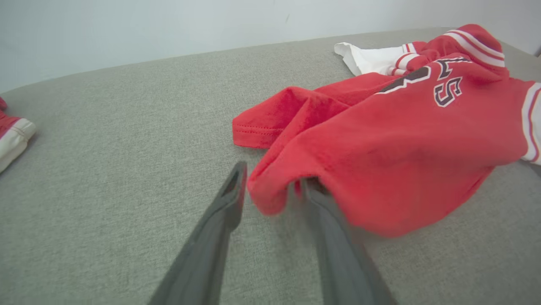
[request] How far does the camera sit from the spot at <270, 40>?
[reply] 512 millimetres
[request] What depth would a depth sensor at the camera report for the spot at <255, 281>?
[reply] 132 millimetres
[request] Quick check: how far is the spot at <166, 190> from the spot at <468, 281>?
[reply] 235 millimetres
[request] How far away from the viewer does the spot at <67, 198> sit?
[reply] 162 millimetres
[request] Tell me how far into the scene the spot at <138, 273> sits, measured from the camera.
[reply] 133 millimetres
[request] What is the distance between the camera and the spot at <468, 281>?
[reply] 135 millimetres
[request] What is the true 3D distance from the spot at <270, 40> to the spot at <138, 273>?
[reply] 545 millimetres
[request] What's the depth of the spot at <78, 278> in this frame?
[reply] 130 millimetres
